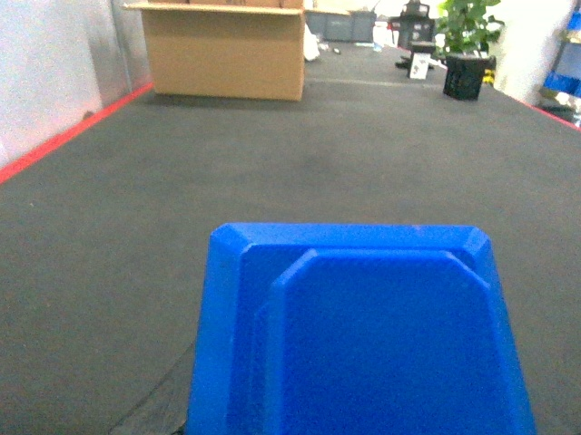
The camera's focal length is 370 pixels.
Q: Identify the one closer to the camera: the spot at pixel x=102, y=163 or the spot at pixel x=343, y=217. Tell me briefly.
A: The spot at pixel x=343, y=217, I think.
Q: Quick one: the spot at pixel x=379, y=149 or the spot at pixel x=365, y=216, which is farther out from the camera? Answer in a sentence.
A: The spot at pixel x=379, y=149 sits farther back.
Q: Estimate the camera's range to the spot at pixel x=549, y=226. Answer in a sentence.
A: I'd estimate 559 mm.
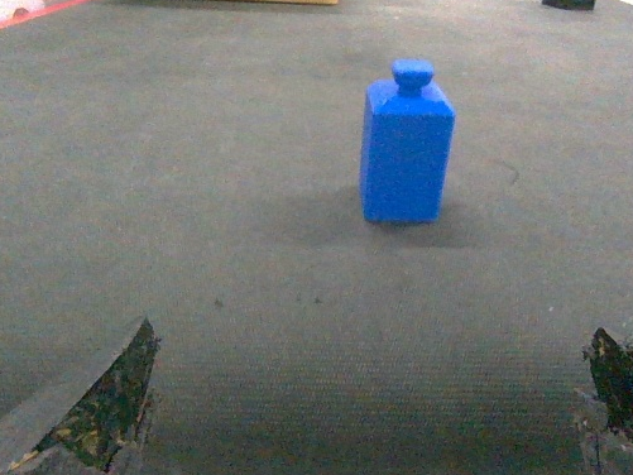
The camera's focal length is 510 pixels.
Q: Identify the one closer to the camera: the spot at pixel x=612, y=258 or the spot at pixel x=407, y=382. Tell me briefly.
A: The spot at pixel x=407, y=382, I think.
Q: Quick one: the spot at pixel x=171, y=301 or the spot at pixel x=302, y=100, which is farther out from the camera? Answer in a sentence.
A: The spot at pixel x=302, y=100 sits farther back.
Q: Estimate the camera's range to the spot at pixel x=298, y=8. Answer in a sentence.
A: I'd estimate 1028 mm.
